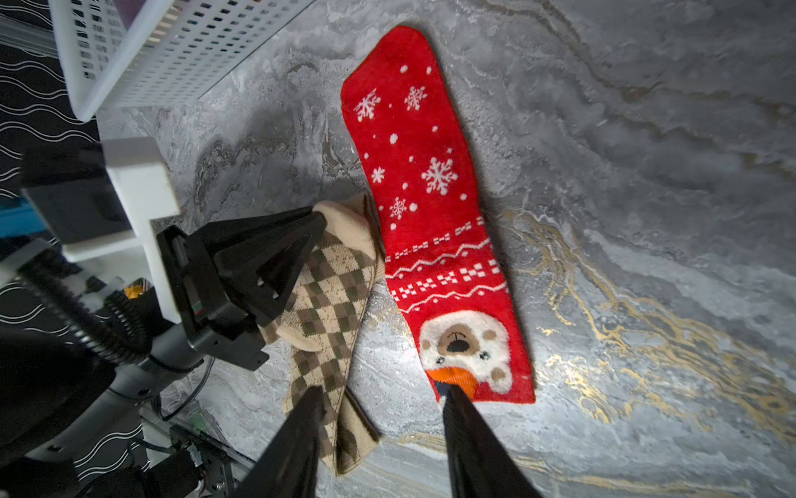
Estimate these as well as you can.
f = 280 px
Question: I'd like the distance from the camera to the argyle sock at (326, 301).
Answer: around 25.2 centimeters

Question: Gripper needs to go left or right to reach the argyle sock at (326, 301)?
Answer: left

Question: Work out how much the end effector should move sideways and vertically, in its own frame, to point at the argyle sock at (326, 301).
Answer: 5.7 centimeters left, 6.8 centimeters down

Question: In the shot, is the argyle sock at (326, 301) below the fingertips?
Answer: no

